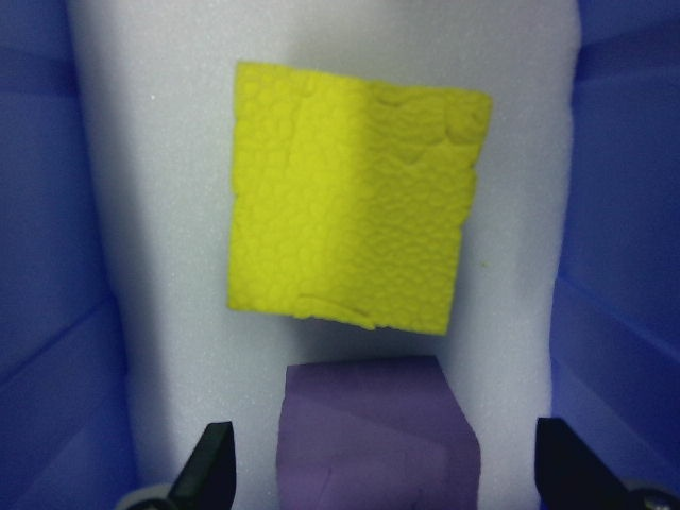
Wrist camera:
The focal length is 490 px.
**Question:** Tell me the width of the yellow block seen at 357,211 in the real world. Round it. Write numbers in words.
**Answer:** six centimetres

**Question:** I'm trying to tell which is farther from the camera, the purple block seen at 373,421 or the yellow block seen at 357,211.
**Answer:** the purple block

